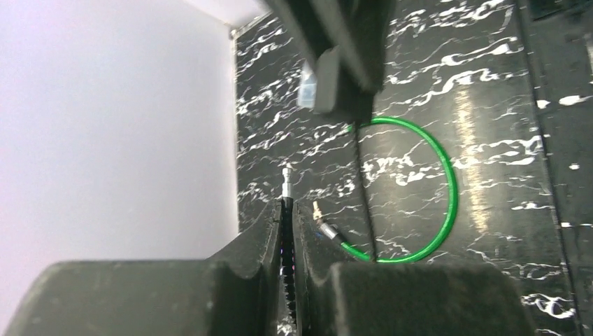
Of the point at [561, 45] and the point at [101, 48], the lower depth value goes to the point at [561, 45].
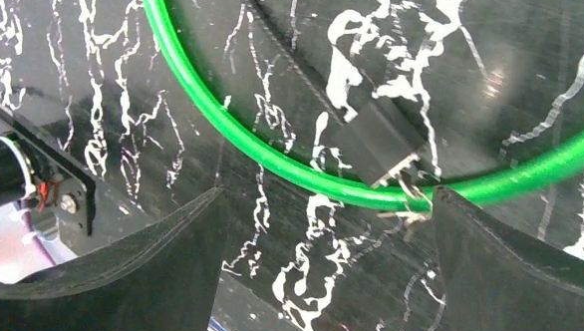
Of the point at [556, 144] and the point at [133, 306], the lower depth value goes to the point at [133, 306].
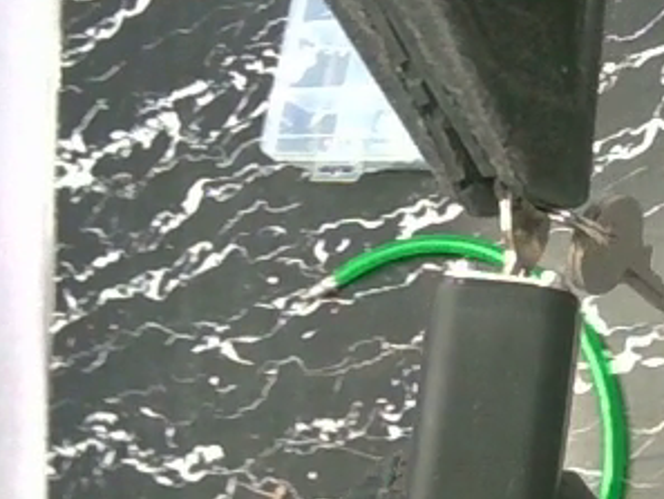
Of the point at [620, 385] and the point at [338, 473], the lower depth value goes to the point at [620, 385].
